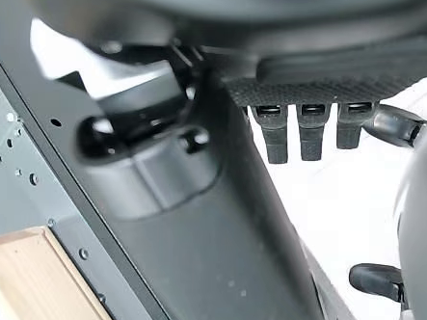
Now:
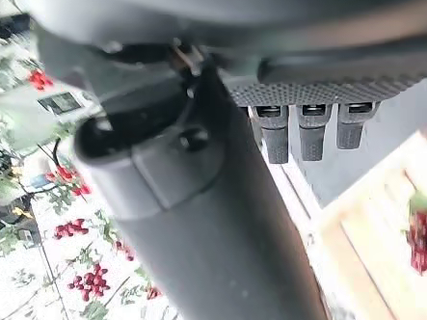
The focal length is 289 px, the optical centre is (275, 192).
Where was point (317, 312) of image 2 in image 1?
on the gripper
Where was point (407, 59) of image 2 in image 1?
on the gripper
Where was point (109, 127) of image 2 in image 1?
on the gripper
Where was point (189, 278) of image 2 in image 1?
on the gripper
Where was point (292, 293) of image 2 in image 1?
on the gripper
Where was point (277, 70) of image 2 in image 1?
on the gripper
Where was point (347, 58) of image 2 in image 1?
on the gripper
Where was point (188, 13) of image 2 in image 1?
on the gripper
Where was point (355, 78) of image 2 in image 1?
on the gripper
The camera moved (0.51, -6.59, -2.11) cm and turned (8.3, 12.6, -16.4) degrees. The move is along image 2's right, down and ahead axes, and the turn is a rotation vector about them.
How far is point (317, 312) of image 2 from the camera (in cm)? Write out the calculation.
In image 1: it moves with the camera, so can't triangulate
Estimated depth: about 9.2 cm
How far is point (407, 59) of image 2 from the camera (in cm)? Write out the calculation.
In image 1: it moves with the camera, so can't triangulate
Estimated depth: about 5.9 cm
